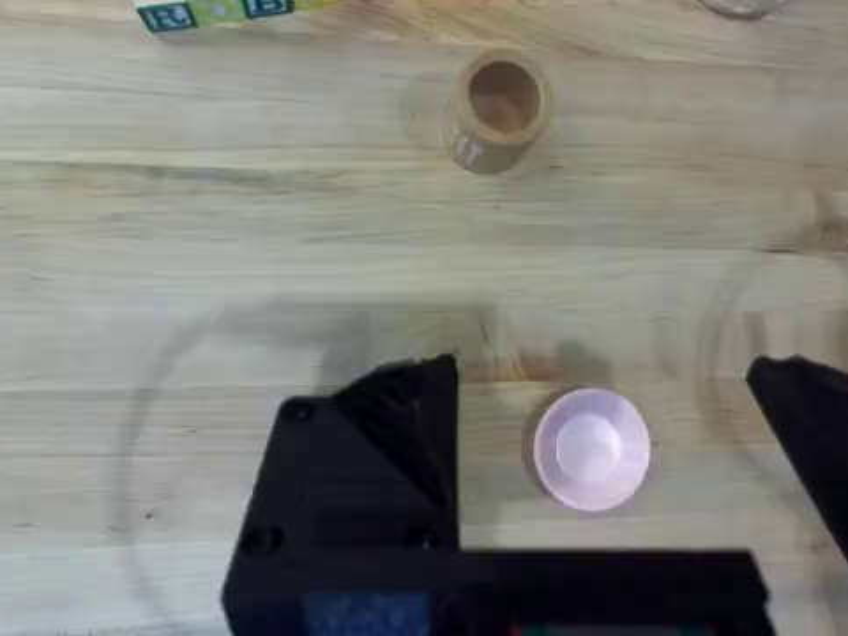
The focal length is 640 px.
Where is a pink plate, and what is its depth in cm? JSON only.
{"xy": [592, 433], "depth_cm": 42.8}
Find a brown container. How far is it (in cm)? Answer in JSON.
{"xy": [506, 73], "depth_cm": 39.1}
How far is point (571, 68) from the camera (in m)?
0.450
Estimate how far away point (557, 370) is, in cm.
43.3
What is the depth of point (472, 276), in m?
0.428
